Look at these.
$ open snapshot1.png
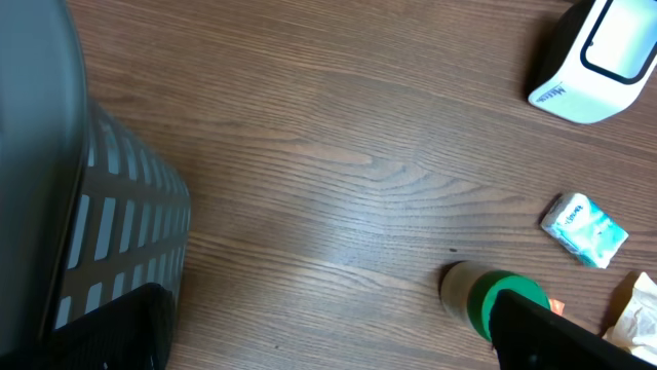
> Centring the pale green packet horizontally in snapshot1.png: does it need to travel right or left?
Left.
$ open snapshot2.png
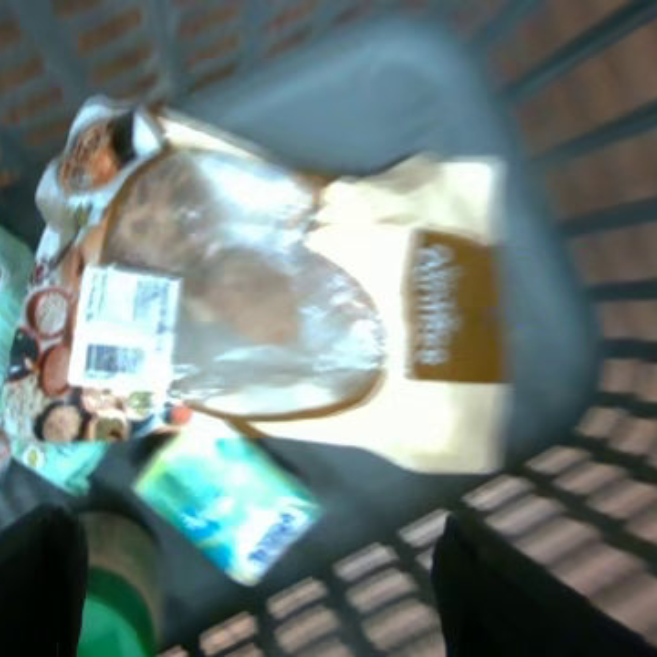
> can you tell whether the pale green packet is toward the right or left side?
Left.
